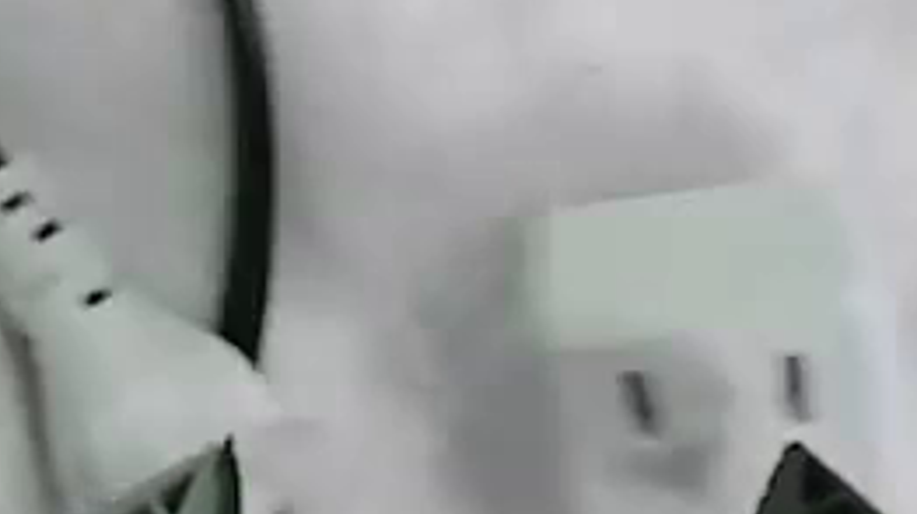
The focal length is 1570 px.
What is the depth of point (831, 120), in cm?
14.6
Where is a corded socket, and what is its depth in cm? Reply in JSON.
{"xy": [698, 319], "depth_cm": 14.4}
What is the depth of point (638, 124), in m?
0.146
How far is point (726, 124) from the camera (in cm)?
14.6
